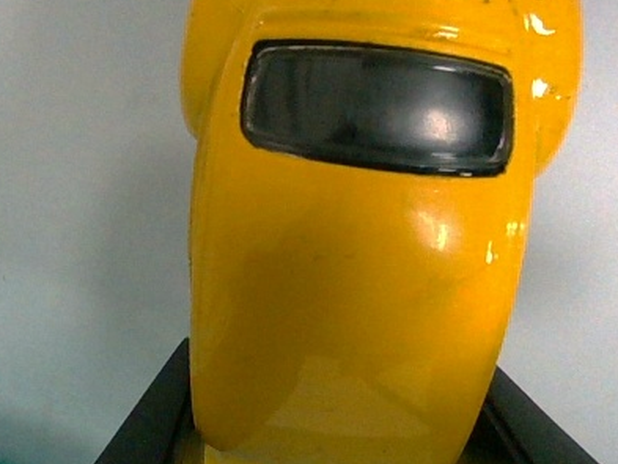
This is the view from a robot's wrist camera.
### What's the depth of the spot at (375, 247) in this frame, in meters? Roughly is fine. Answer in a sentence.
I'd estimate 0.06 m.

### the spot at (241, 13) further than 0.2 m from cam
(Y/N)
N

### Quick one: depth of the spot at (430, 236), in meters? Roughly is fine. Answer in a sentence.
I'd estimate 0.06 m.

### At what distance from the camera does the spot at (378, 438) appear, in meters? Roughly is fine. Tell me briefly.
Approximately 0.07 m.

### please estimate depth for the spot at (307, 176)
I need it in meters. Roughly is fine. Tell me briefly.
Around 0.06 m.

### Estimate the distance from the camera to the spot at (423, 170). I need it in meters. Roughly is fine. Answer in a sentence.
The depth is 0.06 m.

